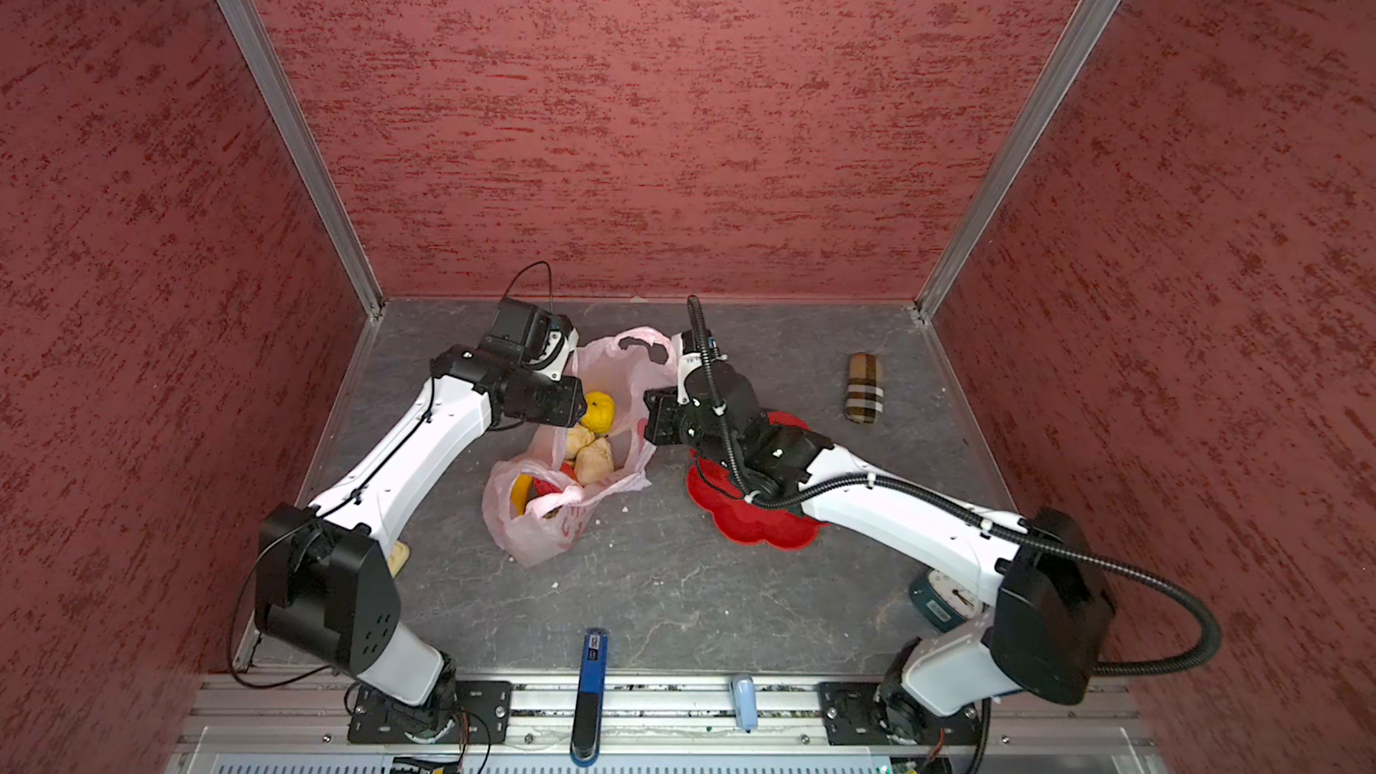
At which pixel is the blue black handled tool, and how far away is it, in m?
(597, 640), 0.781 m
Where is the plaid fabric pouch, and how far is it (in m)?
(866, 391), 1.056 m
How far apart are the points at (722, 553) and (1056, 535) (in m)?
0.514
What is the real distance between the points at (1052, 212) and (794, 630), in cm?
76.5
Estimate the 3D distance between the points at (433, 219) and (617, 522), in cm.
66.1
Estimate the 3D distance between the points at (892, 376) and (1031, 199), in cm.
37.3
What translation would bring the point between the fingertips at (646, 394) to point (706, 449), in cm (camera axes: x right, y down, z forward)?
6.3, 5.2, -15.5
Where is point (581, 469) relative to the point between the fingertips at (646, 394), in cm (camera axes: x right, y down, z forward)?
-10.0, 12.8, 12.3
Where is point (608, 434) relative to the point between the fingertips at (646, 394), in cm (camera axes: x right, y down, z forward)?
-6.0, 8.2, 19.4
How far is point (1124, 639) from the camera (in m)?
0.786
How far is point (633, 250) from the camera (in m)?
1.166
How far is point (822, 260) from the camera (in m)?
1.189
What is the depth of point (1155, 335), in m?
0.742
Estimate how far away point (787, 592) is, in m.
0.862
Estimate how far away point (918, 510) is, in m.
0.498
